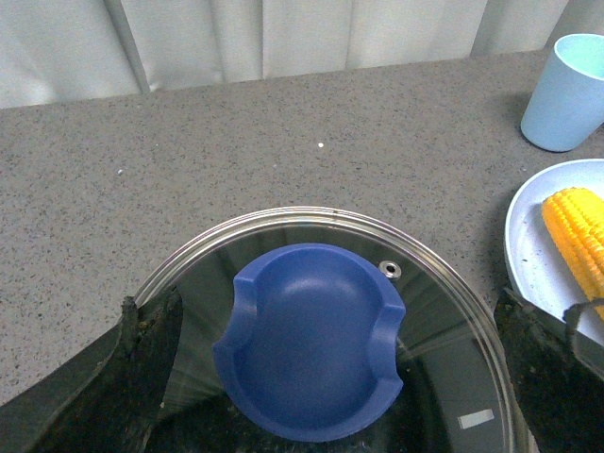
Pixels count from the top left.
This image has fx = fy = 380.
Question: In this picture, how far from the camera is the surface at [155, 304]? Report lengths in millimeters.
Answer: 88 millimeters.

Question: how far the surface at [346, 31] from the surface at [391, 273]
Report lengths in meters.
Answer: roughly 0.319 meters

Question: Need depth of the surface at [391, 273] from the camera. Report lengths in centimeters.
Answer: The camera is 18.3 centimeters from the surface at [391, 273].

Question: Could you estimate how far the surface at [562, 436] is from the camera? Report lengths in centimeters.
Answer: Somewhere near 7.8 centimeters.

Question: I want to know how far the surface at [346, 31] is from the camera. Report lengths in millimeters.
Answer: Roughly 399 millimeters.

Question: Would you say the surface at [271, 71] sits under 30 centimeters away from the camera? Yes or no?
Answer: No.

